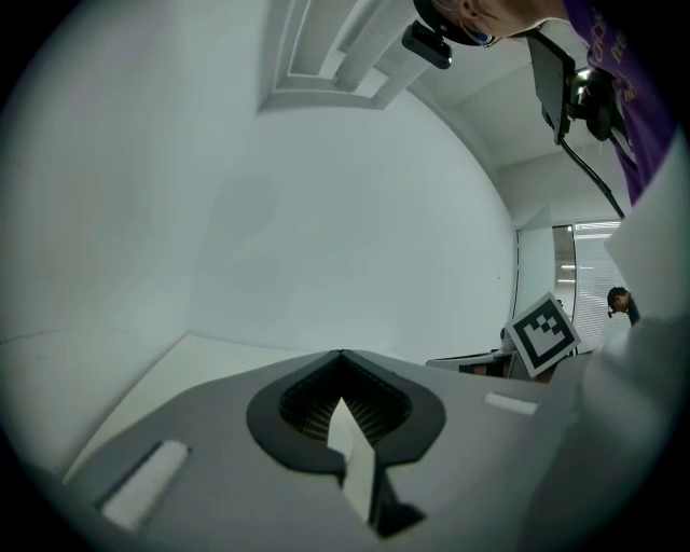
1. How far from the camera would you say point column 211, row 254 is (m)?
roughly 0.405m
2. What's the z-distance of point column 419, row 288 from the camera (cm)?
roughly 76.4cm
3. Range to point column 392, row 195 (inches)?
roughly 26.8in
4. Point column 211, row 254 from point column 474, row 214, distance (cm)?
roughly 165.4cm
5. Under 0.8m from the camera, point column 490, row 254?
no
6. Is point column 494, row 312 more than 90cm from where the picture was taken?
yes
